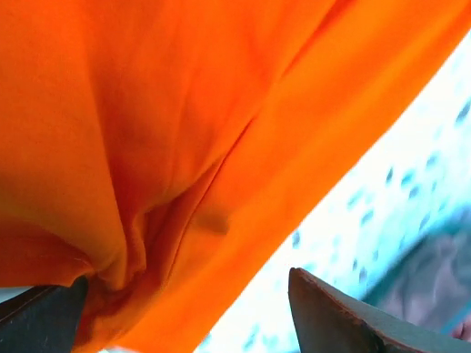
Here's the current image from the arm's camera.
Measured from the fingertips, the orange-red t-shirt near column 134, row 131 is 63 mm away.
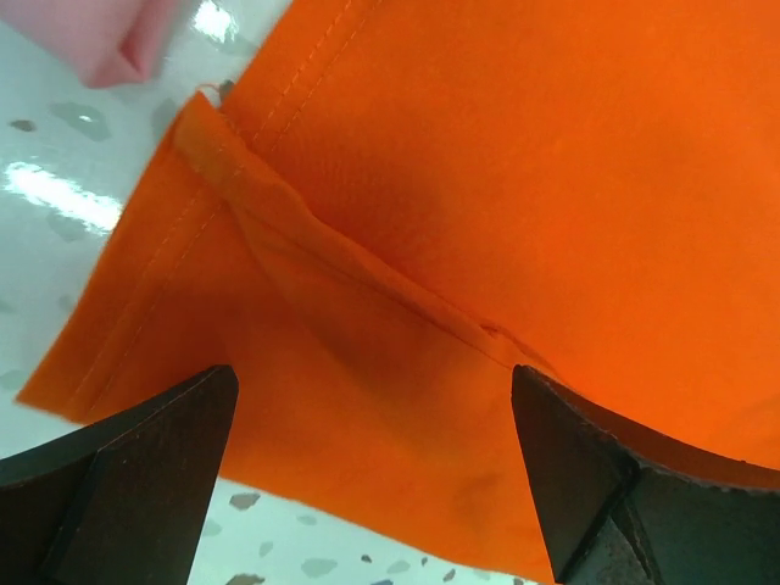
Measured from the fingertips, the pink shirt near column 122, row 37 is 106 mm away.
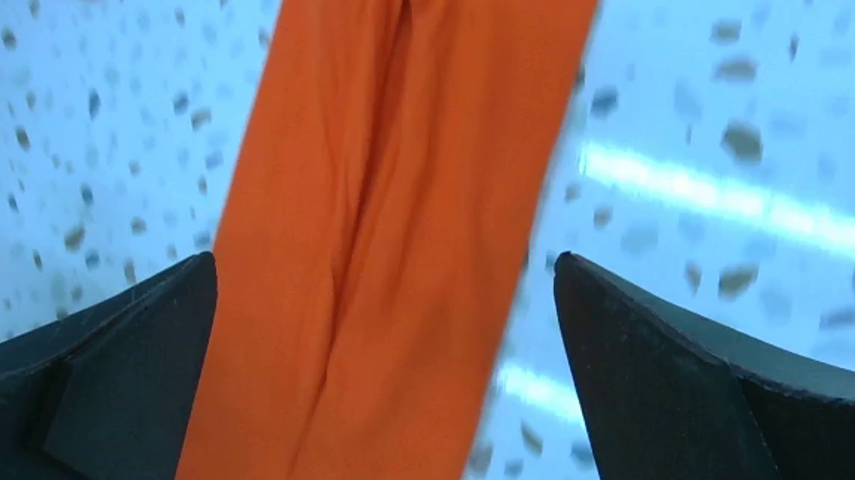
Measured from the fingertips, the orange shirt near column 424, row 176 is 206 mm away.
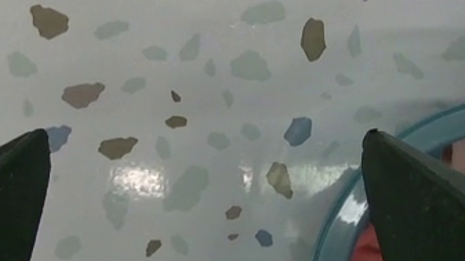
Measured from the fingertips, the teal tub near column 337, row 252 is 79 mm away.
